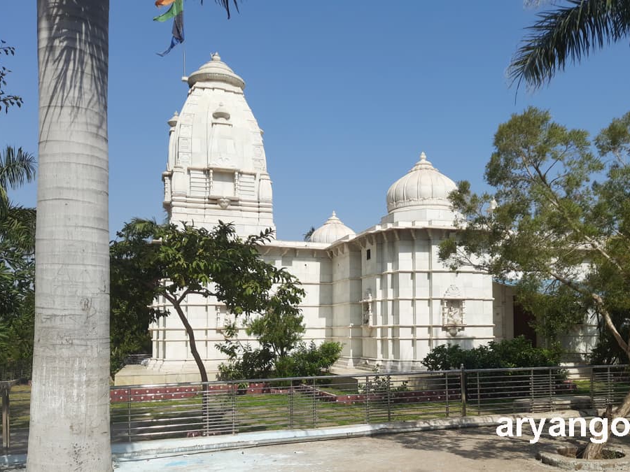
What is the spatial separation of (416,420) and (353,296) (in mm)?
15227

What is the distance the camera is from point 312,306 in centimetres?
2908

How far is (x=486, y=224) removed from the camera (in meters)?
10.3

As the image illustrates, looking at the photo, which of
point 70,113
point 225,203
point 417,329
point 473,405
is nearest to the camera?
point 70,113

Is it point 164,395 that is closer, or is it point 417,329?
point 164,395

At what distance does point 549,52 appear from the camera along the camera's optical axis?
11.6 metres

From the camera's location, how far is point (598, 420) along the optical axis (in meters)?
11.6

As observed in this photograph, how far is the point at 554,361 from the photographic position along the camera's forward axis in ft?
61.4

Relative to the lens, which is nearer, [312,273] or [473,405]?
[473,405]

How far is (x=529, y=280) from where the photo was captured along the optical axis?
9.53 meters

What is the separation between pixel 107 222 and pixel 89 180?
0.43 meters

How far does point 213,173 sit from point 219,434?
1888 centimetres

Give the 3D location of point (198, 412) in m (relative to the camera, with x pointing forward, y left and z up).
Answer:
(13.69, 2.43, -3.71)

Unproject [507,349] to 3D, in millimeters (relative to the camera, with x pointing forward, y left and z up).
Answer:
(17832, -5377, -3195)

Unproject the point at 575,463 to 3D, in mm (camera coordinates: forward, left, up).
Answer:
(8597, -3528, -3088)

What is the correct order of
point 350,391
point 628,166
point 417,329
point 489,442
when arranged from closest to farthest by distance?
point 628,166 < point 489,442 < point 350,391 < point 417,329

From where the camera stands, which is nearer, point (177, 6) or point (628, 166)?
point (177, 6)

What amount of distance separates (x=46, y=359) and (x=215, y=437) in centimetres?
536

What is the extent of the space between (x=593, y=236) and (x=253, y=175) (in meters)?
22.0

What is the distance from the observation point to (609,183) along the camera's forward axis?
27.7 feet

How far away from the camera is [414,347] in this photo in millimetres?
23868

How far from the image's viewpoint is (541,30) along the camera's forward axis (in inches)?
460

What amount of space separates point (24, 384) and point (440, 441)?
20601 mm
